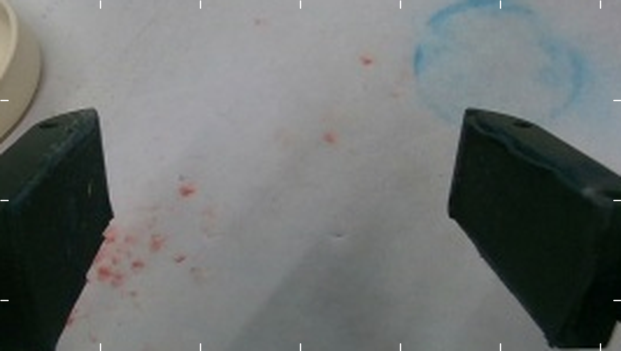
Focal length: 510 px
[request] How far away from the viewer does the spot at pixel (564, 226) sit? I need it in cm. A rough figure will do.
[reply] about 8cm
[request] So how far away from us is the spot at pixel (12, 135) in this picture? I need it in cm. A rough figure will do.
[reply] about 17cm
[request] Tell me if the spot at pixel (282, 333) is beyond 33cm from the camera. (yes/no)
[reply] no
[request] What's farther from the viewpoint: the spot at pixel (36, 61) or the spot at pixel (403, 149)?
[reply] the spot at pixel (36, 61)
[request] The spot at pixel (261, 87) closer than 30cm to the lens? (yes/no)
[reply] yes
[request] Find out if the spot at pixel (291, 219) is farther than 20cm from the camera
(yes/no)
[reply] no
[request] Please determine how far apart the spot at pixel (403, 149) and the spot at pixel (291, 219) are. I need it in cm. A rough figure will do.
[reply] about 4cm
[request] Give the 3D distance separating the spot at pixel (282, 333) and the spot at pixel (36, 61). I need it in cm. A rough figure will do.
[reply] about 13cm
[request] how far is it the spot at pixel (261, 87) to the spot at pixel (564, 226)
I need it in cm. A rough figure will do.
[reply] about 11cm
